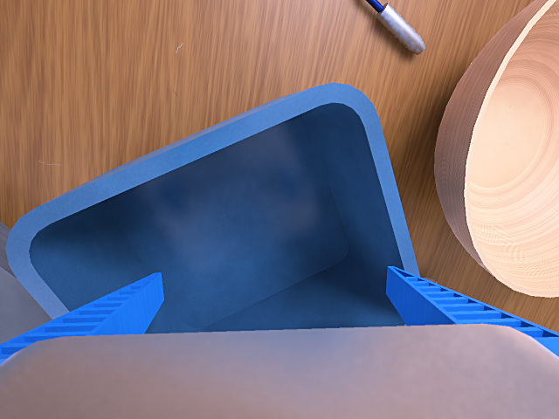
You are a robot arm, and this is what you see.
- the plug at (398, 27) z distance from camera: 0.18 m
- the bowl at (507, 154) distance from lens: 0.23 m
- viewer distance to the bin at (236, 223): 0.20 m
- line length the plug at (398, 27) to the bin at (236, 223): 0.16 m
